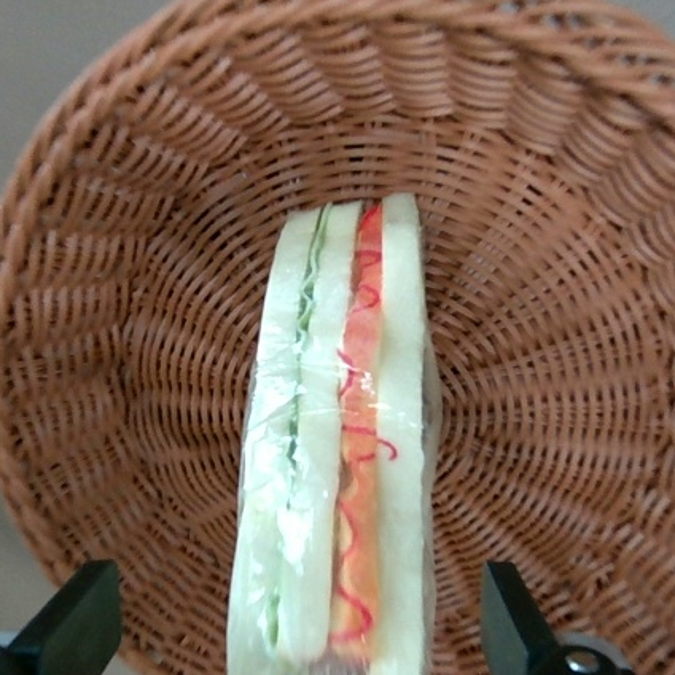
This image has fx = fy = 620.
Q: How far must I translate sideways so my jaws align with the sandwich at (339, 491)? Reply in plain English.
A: Taken left-right from the claw, the sandwich at (339, 491) is located 0.009 m right.
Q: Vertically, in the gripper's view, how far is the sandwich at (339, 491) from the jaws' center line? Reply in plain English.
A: The up/down offset of the sandwich at (339, 491) from the tool axis, in the tool frame, is 0.022 m up.
